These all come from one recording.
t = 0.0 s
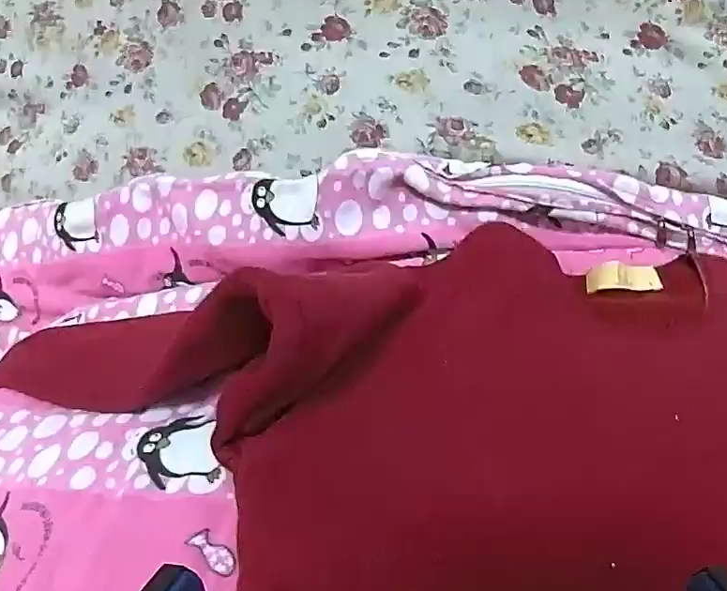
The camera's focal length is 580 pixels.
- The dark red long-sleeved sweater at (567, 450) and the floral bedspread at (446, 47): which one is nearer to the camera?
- the dark red long-sleeved sweater
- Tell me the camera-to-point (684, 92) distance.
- 38.6 centimetres
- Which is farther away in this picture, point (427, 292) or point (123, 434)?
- point (427, 292)
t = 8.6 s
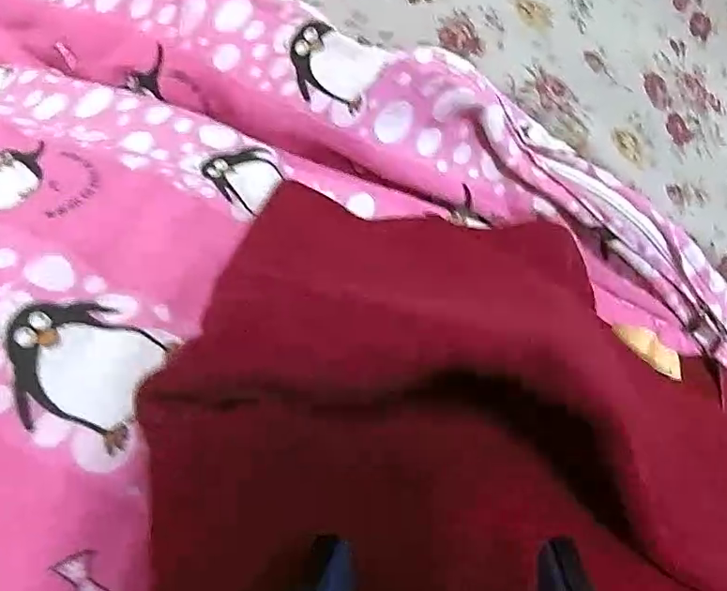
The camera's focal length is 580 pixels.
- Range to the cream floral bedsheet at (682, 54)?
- 33.2 centimetres
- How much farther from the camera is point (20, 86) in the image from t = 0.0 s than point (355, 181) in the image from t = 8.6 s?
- 20.7 centimetres
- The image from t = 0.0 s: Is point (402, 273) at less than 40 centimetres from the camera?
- yes
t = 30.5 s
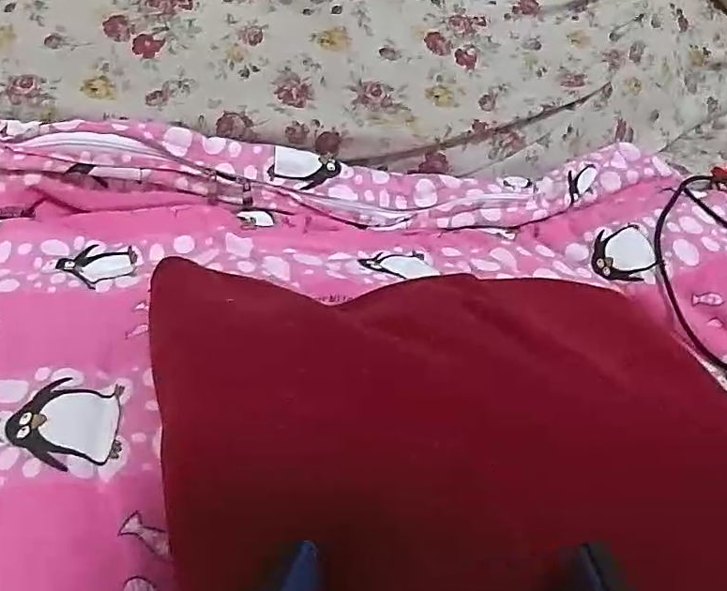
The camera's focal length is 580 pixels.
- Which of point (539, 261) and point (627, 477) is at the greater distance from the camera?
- point (539, 261)
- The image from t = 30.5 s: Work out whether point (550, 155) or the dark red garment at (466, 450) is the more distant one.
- point (550, 155)
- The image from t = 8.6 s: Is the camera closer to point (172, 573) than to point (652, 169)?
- yes
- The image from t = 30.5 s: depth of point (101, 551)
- 13.9 centimetres
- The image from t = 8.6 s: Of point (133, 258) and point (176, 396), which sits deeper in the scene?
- point (133, 258)
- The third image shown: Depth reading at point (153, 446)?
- 17.9 centimetres
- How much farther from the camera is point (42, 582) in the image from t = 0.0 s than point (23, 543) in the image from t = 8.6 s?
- 7.9 centimetres
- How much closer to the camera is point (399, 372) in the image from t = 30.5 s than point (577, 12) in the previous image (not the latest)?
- 16.2 centimetres
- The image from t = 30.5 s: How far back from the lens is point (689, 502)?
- 12.5 centimetres
